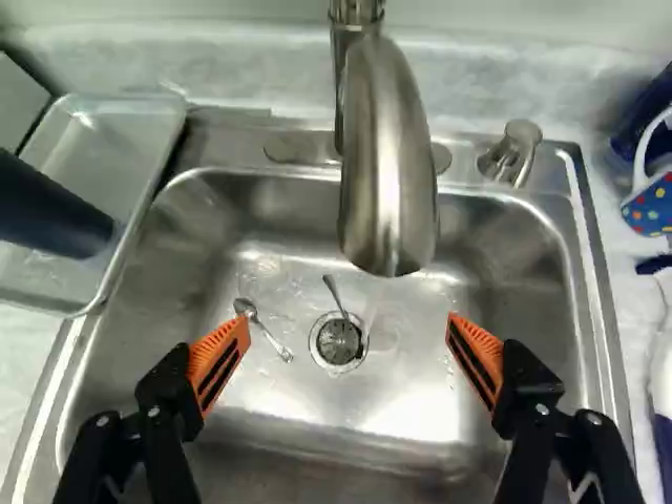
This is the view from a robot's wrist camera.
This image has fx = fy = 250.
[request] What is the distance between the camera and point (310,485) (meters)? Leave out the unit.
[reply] 0.337
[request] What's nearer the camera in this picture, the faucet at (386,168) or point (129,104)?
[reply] faucet at (386,168)
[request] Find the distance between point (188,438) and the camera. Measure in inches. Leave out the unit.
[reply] 4.6
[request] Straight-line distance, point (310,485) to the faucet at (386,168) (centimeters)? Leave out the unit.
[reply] 41.8
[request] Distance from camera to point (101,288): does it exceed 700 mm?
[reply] No.
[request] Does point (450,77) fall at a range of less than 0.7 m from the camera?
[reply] Yes.
